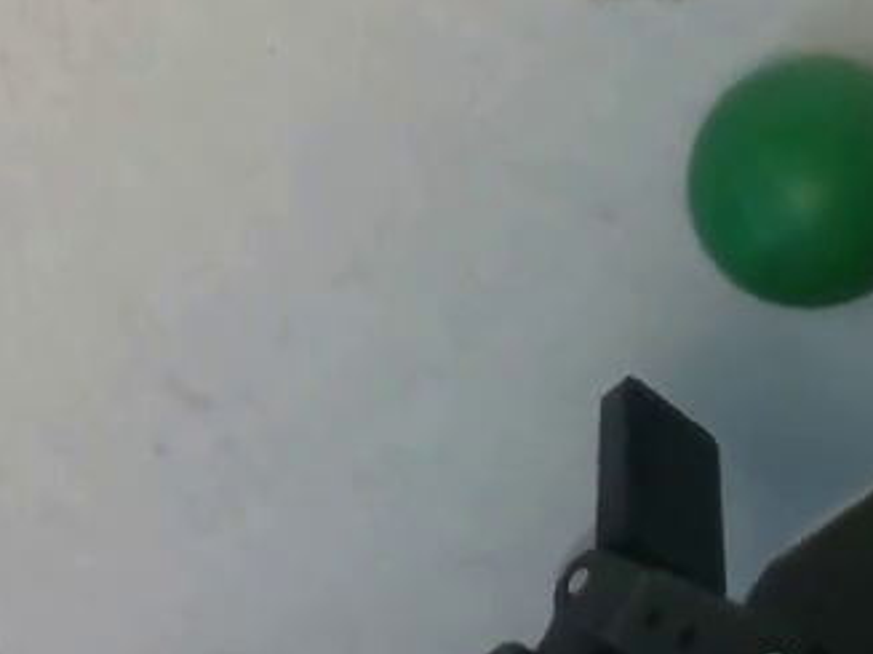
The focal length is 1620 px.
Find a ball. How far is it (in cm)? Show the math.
Position in the image: (812, 177)
Opposite edges: (781, 305), (843, 57)
Size in pixels = sqrt((843 - 781)^2 + (305 - 57)^2) = 256 px
Actual size: about 4.3 cm
Depth = focal length * actual size / size in pixels = 1620 * 4.3 / 256 = 27.2 cm
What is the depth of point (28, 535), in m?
0.371
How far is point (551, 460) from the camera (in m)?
0.355
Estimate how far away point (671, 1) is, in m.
0.288
